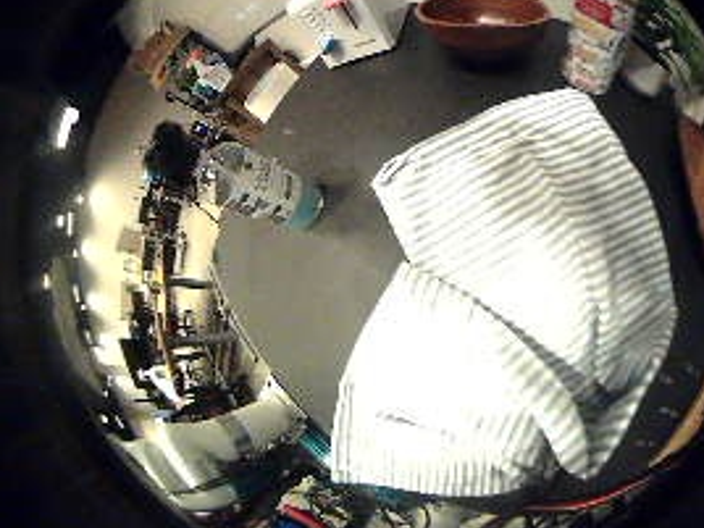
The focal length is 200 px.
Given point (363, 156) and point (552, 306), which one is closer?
point (552, 306)

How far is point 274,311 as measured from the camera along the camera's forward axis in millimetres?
329

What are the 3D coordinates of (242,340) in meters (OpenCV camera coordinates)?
(-1.098, 0.761, 1.849)

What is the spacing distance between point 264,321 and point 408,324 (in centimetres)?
26.6

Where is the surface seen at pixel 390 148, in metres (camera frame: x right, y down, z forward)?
(0.044, -0.148, 0.223)

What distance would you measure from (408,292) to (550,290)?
13.6 centimetres

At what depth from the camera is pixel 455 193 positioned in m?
0.168

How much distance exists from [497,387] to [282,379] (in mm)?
322

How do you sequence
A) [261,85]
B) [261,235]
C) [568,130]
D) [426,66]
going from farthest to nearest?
[261,85], [261,235], [426,66], [568,130]

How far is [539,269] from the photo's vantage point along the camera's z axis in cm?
12.3

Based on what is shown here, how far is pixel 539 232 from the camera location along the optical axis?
12.2 centimetres

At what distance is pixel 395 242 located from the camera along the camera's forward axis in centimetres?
21.4

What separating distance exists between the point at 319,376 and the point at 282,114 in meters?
0.533

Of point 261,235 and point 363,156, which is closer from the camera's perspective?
point 363,156

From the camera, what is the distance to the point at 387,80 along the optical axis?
233 mm

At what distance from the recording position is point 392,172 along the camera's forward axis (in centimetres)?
18.8

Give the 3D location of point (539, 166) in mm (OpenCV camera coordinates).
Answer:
(178, -91, 117)

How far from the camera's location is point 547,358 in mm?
113

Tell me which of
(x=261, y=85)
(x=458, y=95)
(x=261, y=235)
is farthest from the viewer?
(x=261, y=85)

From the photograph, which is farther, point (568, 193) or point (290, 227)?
point (290, 227)

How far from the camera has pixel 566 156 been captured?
3.87 inches

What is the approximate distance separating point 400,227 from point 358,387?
20.0 centimetres

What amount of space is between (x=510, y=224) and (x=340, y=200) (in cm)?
21.0
